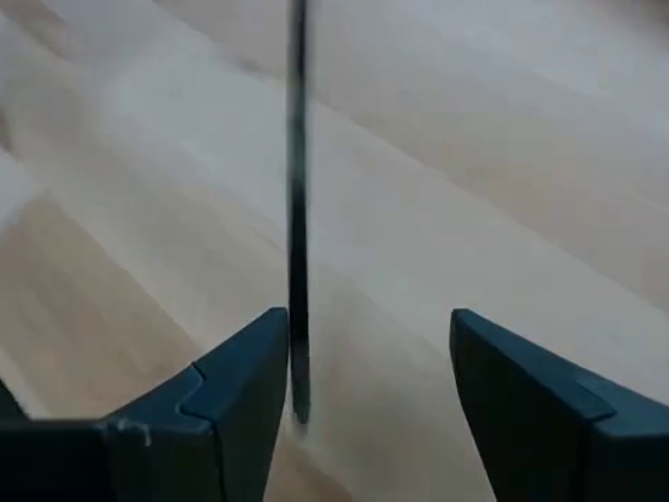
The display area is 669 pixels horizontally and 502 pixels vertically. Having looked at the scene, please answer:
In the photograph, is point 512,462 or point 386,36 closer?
point 512,462

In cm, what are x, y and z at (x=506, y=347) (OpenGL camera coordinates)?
(3.1, -1.7, -8.2)

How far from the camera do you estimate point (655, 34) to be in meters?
0.139

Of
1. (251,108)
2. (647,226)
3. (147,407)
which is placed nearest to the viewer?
(147,407)

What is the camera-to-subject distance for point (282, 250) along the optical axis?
0.143m

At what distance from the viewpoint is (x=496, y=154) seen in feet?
0.452

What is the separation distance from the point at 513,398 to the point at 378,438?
0.053 meters

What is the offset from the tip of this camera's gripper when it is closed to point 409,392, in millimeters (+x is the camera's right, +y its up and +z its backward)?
(10, -19, -12)

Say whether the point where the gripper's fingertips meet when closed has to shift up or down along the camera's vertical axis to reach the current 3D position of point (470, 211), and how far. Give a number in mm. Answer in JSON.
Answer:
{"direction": "up", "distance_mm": 31}

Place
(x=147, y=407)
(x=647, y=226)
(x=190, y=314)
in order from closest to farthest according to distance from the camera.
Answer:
(x=147, y=407) → (x=647, y=226) → (x=190, y=314)

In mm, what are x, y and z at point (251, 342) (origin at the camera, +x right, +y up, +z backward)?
(-15, -16, -80)

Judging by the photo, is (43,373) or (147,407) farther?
(43,373)

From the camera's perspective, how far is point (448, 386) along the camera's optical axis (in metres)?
0.120

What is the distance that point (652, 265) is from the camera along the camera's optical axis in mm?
118

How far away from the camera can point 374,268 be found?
5.30 inches

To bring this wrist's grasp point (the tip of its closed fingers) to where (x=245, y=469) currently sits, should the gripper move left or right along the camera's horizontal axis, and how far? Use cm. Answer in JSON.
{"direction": "left", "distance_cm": 2.4}

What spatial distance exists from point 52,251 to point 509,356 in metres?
0.160

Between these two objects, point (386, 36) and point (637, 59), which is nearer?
point (637, 59)

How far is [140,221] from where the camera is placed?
6.26 inches

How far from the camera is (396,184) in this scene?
142 mm

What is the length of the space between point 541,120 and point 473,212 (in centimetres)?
3.7

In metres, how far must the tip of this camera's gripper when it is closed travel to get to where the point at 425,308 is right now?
0.024

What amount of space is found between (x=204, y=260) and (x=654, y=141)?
0.458ft

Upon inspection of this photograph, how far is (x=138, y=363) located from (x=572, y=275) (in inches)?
5.12

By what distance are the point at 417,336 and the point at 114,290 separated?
0.330 feet

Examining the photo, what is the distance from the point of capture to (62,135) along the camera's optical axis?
185 millimetres

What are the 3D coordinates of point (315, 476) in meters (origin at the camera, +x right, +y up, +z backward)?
(-0.005, -0.060, -0.119)
